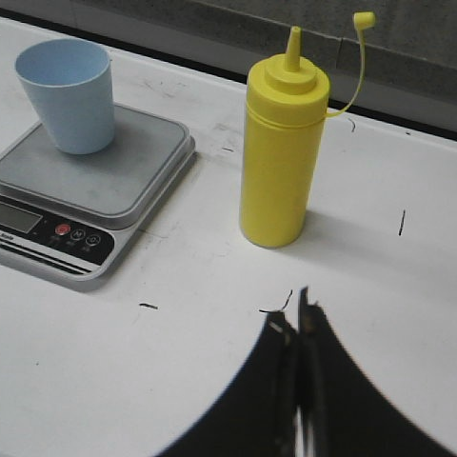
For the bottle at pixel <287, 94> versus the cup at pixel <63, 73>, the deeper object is the cup.
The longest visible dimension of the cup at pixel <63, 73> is 100 mm.
